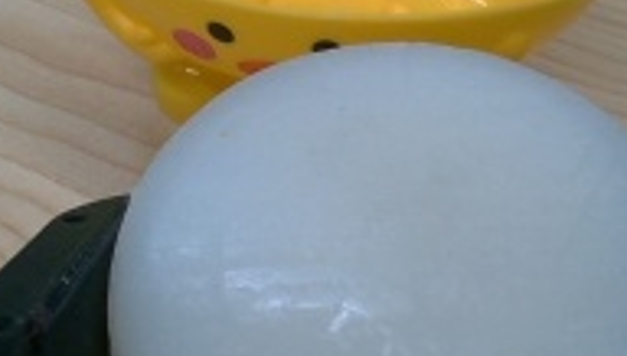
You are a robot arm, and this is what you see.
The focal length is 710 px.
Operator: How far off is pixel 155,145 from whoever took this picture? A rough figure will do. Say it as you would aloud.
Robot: nineteen centimetres
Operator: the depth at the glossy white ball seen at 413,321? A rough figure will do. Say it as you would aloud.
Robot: seven centimetres
